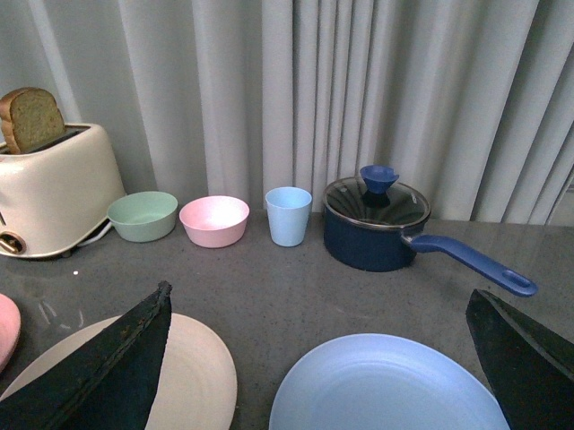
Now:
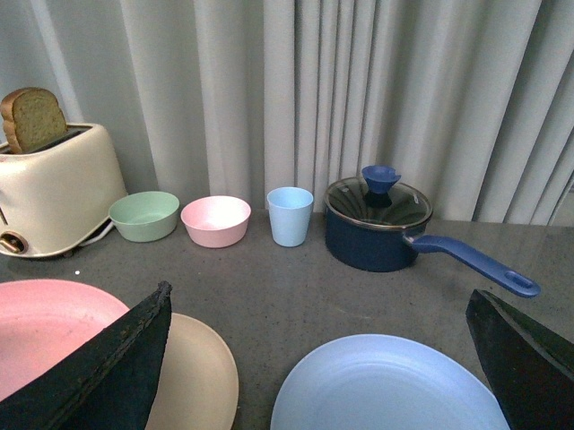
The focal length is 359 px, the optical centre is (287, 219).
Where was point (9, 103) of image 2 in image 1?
[7, 103]
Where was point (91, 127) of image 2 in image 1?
[89, 127]
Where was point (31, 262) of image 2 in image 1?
[29, 262]
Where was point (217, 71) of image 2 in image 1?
[215, 71]
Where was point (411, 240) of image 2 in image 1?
[409, 240]
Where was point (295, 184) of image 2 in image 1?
[293, 183]
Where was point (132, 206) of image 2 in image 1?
[130, 206]
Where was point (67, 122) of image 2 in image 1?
[65, 122]
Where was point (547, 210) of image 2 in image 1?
[545, 210]
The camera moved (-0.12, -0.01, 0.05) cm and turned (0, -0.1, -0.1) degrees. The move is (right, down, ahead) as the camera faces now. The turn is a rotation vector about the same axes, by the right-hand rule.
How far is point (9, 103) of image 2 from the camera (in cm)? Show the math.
Match in image 1: (7, 103)
Lens distortion: small
With the camera's turn undone = (7, 103) rotated by (0, 0.1, 0.1) degrees = (8, 103)
Disparity in x = 8 − 9 = -1 px, too small to triangulate
Estimated depth ≈ 51.2 cm
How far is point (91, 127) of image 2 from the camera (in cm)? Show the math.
Match in image 1: (89, 127)
Lens distortion: small
With the camera's turn undone = (89, 127) rotated by (0, 0.1, 0.1) degrees = (90, 127)
Disparity in x = 90 − 91 = -1 px, too small to triangulate
Estimated depth ≈ 62.7 cm
